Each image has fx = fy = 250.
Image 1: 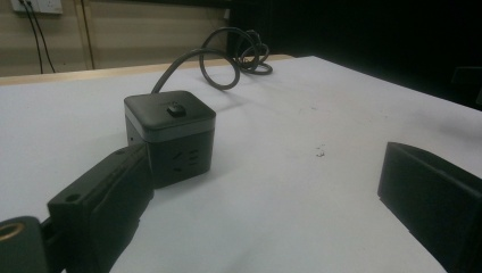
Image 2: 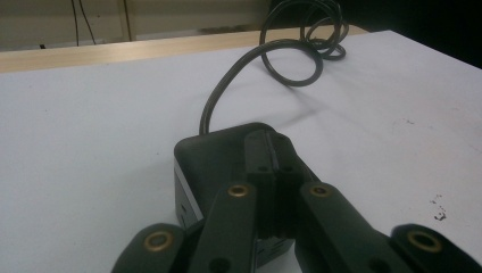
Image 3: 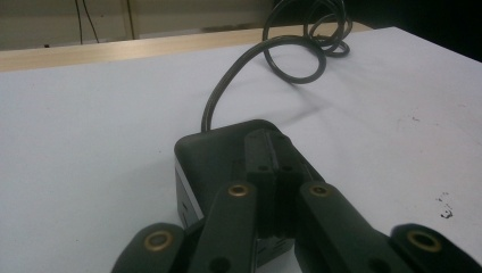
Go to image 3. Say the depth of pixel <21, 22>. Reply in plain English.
100.9 cm or so.
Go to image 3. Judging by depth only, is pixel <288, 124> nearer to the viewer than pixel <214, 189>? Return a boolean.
False
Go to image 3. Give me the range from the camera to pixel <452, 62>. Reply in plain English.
43.9 cm, roughly.
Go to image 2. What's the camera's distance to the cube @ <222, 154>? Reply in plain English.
The cube @ <222, 154> sits about 12.2 cm away.
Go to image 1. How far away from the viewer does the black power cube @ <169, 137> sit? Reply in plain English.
17.8 cm from the camera.
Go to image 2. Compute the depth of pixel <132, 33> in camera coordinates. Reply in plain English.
Its depth is about 127.8 cm.
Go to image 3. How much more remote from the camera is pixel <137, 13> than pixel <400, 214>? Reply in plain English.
By about 104.7 cm.
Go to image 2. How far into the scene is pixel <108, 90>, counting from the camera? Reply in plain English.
That's 24.1 cm.
